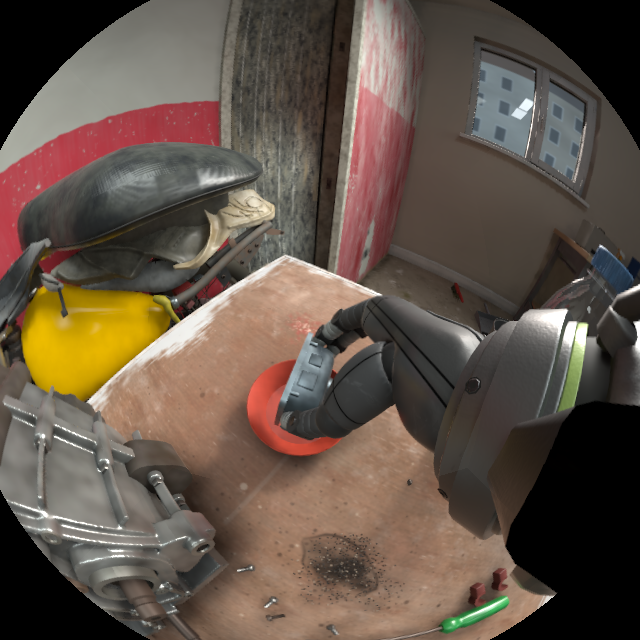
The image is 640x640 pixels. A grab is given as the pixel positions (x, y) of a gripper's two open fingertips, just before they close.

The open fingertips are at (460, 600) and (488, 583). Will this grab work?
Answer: Yes

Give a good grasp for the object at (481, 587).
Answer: [[461, 600], [486, 586]]

